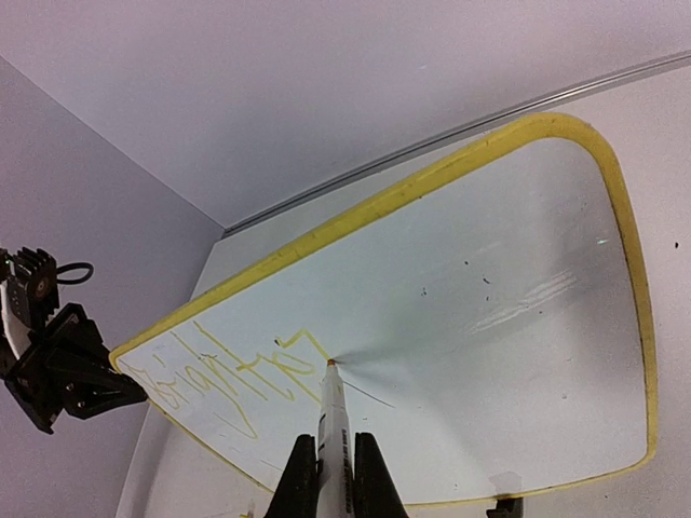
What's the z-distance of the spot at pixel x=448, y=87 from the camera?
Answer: Depth: 448 mm.
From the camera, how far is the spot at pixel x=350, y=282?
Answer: I'd estimate 124 mm.
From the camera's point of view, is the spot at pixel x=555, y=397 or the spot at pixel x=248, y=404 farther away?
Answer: The spot at pixel x=248, y=404 is further away.
